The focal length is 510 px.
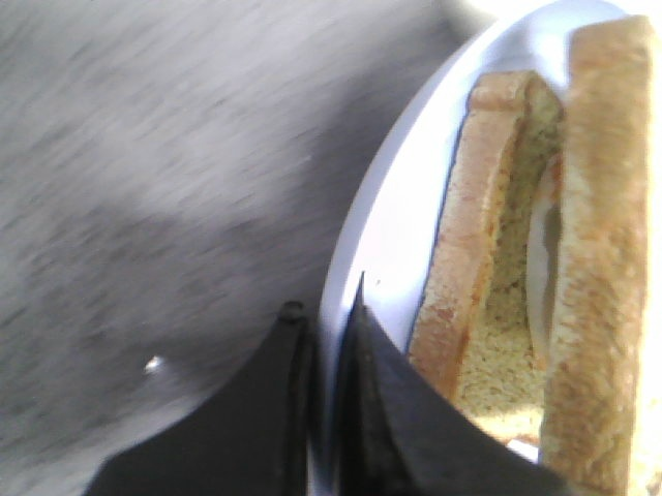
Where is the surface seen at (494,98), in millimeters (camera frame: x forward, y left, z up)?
(146, -47, 36)

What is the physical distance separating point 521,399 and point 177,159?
127 mm

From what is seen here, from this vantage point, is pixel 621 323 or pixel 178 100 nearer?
pixel 621 323

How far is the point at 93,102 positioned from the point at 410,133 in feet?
0.303

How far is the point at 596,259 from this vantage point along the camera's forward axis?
0.116m

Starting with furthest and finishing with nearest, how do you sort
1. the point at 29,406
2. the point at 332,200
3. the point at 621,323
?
the point at 332,200 → the point at 29,406 → the point at 621,323

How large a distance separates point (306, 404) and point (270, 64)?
11.8 cm

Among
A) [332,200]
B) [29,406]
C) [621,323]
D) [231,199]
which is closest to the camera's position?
[621,323]

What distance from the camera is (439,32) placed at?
0.216 meters

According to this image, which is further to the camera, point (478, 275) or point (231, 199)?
point (231, 199)

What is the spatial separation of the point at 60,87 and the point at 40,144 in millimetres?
17

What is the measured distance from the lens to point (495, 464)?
6.1 centimetres

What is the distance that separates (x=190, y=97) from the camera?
6.31 inches

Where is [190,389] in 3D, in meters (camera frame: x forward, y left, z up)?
(0.163, 0.045, -0.053)

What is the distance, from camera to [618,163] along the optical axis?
118 mm

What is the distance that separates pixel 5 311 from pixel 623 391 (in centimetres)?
15.0

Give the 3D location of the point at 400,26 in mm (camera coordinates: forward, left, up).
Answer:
(205, -28, 80)

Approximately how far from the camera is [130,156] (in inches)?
5.95

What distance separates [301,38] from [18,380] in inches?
5.41

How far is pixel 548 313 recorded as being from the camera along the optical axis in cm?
14.9

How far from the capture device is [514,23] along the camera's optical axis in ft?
0.437

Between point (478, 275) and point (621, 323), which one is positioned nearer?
point (621, 323)

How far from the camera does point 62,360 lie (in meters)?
0.142
